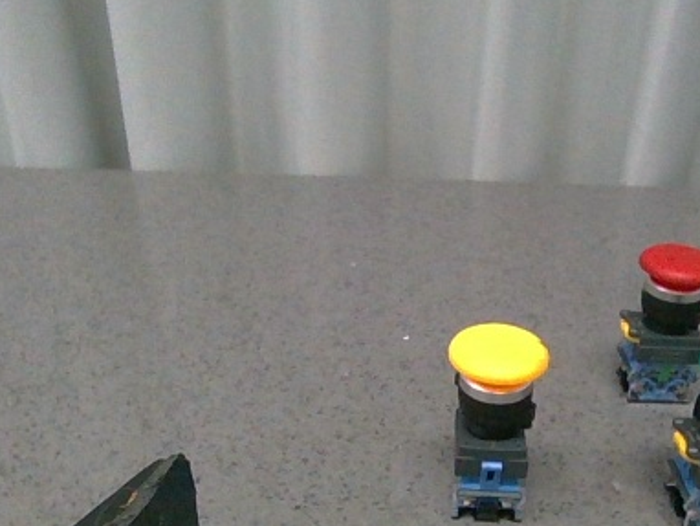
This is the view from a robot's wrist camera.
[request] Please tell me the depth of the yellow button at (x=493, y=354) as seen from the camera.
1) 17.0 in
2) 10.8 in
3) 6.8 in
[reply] 2) 10.8 in
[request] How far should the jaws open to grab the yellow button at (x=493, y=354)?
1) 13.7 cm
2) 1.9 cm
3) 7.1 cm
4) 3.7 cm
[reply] 4) 3.7 cm
